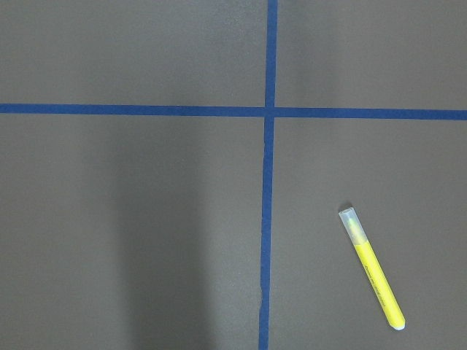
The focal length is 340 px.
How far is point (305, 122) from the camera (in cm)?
34.5
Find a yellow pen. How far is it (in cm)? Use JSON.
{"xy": [349, 218], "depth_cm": 34.2}
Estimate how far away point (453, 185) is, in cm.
34.6
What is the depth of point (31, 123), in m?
0.35
